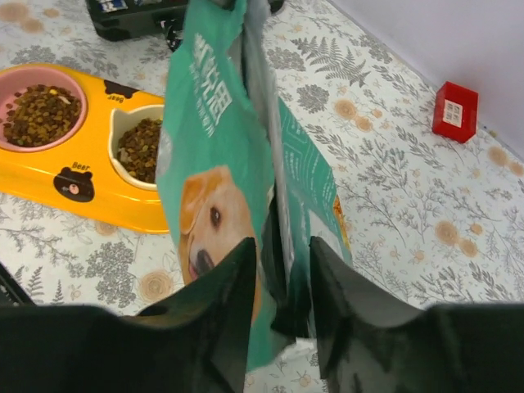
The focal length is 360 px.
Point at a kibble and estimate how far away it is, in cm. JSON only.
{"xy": [137, 145], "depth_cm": 46.0}
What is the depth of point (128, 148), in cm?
46.4
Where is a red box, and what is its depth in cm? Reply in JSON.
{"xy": [455, 98], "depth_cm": 64.8}
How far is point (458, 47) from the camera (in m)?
0.617
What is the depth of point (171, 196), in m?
0.261
